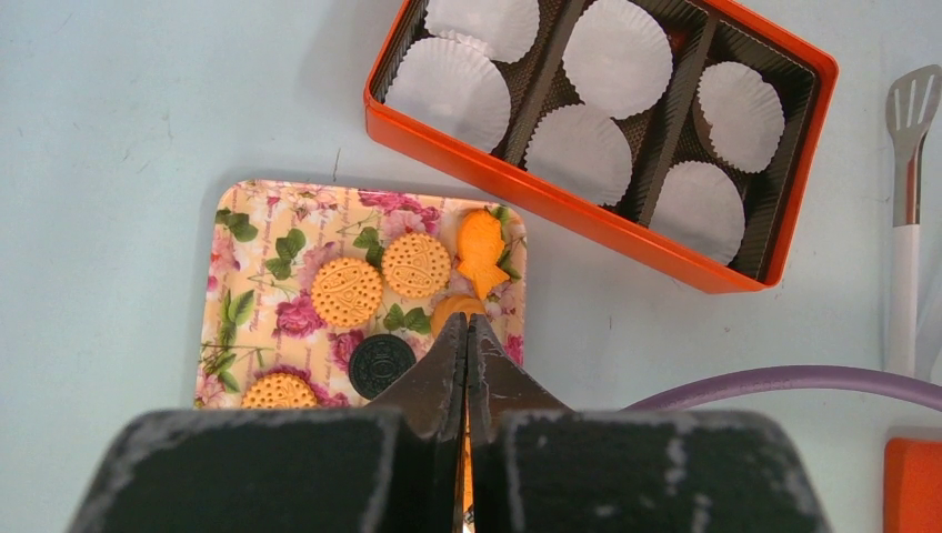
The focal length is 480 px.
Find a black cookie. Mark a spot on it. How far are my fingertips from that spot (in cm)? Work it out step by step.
Where the fingertips would meet: pixel (468, 325), depth ~ 14.9 cm
Black cookie: pixel (383, 355), depth ~ 32.8 cm
Forward = object depth - fingertip depth = 32.8 - 14.9 = 17.9 cm
Right of the fingertips ~ -6.0 cm
Down from the fingertips ~ 4.2 cm
Total distance = sqrt(forward**2 + right**2 + down**2) = sqrt(17.9**2 + (-6.0)**2 + 4.2**2) = 19.3 cm
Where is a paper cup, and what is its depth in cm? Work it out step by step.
Location: (617, 56)
Edge pixels: (572, 33), (667, 84)
Apparent size = sqrt((667 - 572)**2 + (84 - 33)**2) = 108 px
Actual size ~ 8.7 cm
Distance = focal length * actual size / apparent size = 480 * 8.7 / 108 = 38.7 cm
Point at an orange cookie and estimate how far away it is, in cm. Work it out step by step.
Location: (348, 283)
Edge pixels: (312, 292), (381, 292)
Apparent size = 381 - 312 = 69 px
Actual size ~ 4.6 cm
Distance = focal length * actual size / apparent size = 480 * 4.6 / 69 = 32.0 cm
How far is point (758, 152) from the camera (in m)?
0.39
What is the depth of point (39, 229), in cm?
30.6
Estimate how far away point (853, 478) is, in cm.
40.2
